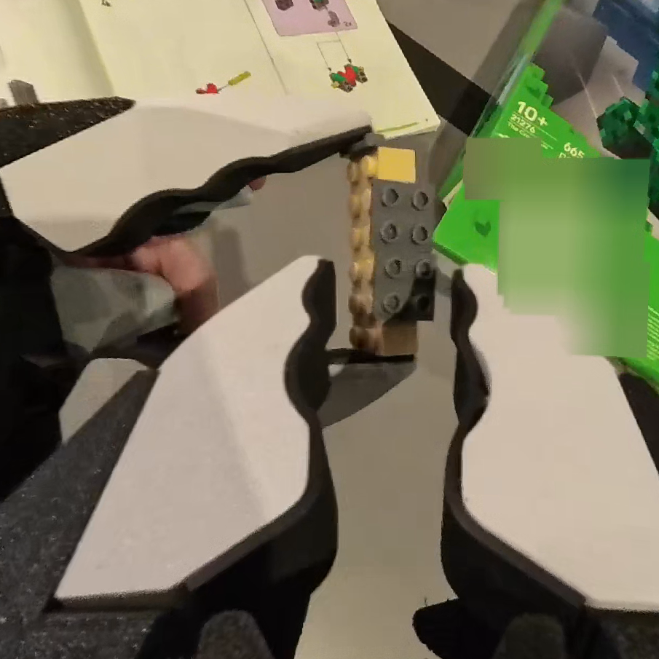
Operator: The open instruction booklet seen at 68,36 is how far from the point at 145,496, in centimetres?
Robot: The vector from the point at 145,496 to the open instruction booklet seen at 68,36 has a length of 34.1 centimetres.
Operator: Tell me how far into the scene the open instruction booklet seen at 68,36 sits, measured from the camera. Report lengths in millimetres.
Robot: In this image, the depth of the open instruction booklet seen at 68,36 is roughly 337 millimetres.
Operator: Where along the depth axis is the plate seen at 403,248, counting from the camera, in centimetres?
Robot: The camera sees the plate seen at 403,248 at a depth of 13.5 centimetres.
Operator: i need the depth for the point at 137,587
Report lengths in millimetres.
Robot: The distance between the lens and the point at 137,587 is 67 millimetres.
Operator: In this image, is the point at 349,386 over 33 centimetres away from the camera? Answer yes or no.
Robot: No.
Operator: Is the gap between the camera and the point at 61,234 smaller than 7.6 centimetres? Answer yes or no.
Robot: No.
